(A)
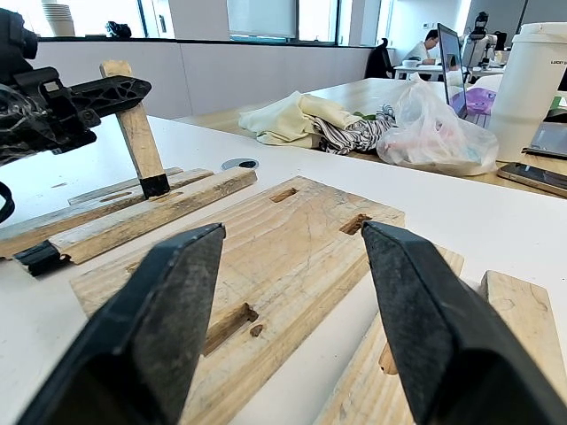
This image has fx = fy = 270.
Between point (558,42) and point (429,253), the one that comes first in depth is point (429,253).
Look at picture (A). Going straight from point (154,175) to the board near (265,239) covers 16.3 centimeters.
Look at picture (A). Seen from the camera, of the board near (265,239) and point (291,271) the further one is the board near (265,239).
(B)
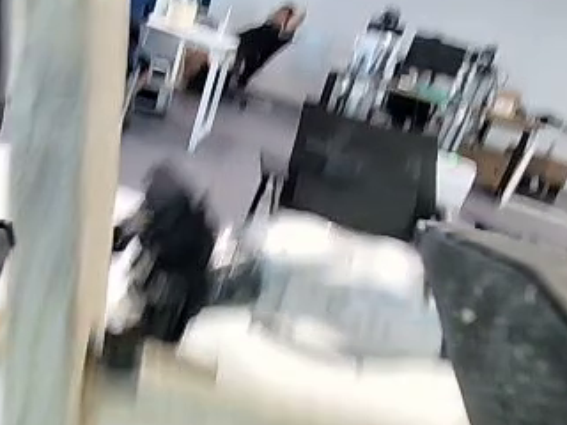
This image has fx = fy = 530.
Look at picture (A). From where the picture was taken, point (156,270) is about 6.4 centimeters away.
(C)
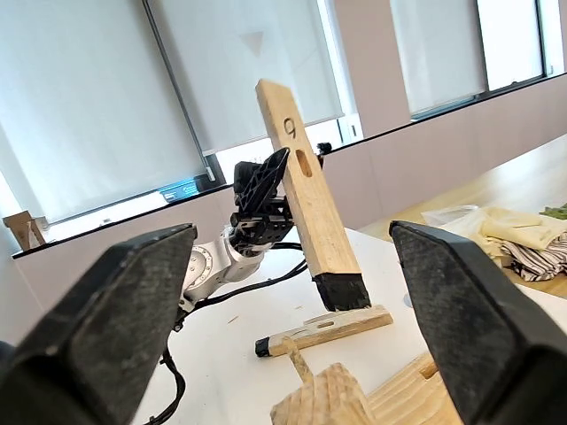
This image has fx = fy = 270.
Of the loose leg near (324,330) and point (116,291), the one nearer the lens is point (116,291).
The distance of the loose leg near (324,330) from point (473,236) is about 34.0 centimeters.
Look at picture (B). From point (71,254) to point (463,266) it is 7.0 centimeters.
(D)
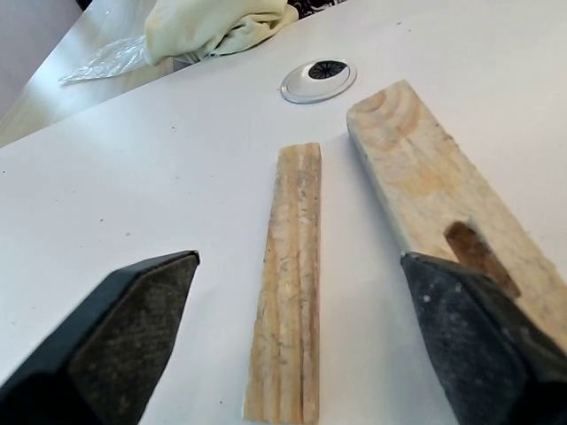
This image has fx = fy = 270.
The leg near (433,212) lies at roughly 10.7 centimeters from the camera.
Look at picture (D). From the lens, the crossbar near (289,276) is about 11.4 centimeters away.
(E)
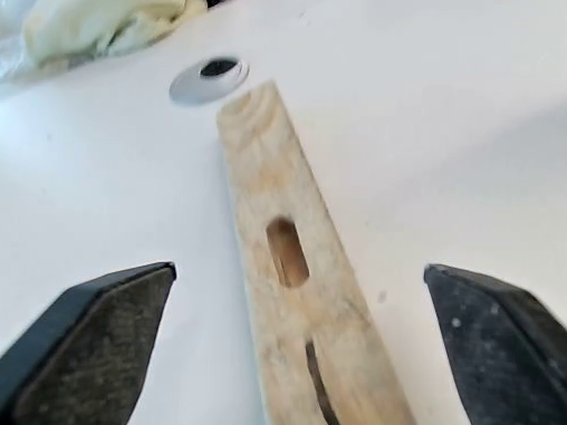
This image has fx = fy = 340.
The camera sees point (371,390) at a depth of 8.0 centimeters.
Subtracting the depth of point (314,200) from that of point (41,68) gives 21.3 centimeters.
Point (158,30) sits 31.1 centimeters from the camera.
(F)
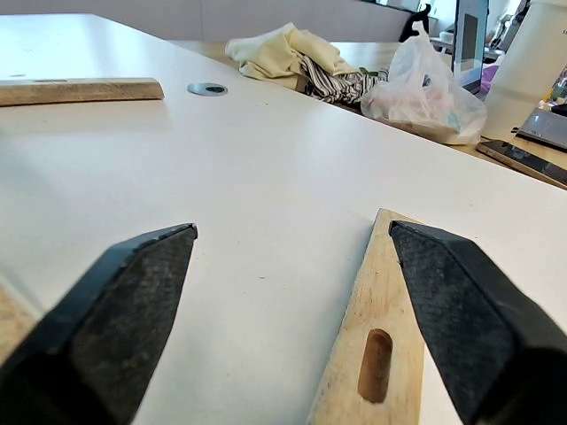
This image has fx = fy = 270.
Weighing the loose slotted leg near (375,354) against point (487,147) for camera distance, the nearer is the loose slotted leg near (375,354).
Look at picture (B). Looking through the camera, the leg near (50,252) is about 10.1 centimeters away.
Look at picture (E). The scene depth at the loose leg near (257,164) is 14.0 centimeters.
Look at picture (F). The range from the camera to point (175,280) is 8.4 centimeters.
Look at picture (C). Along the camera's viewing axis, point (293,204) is 23.5 centimeters out.
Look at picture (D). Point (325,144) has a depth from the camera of 16.8 centimeters.
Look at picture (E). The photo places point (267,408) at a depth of 8.4 centimeters.
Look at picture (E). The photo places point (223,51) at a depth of 26.4 centimeters.
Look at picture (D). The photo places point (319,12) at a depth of 27.4 centimeters.
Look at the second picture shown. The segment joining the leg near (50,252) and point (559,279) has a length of 8.4 centimeters.
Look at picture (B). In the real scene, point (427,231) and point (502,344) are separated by 2.5 centimeters, point to point.
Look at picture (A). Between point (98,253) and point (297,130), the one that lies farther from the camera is point (297,130).
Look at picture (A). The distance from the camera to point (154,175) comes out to 29.5 centimeters.
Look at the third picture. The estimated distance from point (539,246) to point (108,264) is 64.4 centimeters.
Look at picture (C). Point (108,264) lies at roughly 6.5 centimeters from the camera.
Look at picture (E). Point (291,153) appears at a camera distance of 13.9 centimeters.
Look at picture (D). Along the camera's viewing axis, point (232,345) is 11.3 centimeters out.
